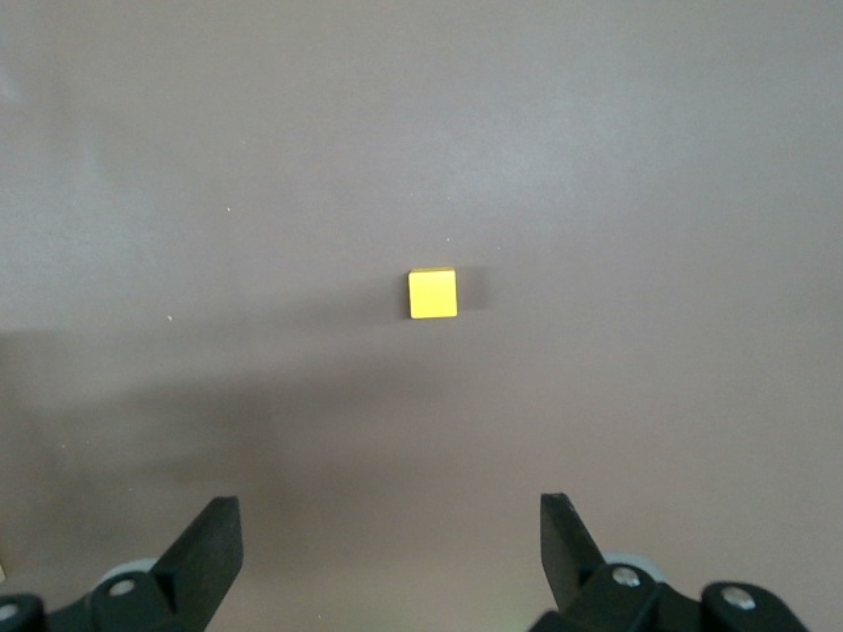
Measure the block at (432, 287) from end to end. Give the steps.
Real size ≈ 5.2 cm
Endpoints: (431, 269), (434, 318)
Apparent size = √((434 − 431)² + (318 − 269)²) = 49 px
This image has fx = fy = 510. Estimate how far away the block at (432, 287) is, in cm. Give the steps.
Distance = focal length × real size / apparent size = 510 × 5.2 / 49 = 54.1 cm
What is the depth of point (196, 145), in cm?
57.3
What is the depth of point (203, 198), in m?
0.584
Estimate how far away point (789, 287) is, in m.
0.579
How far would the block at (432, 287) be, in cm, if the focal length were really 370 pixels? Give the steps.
Distance = focal length × real size / apparent size = 370 × 5.2 / 49 = 39.3 cm
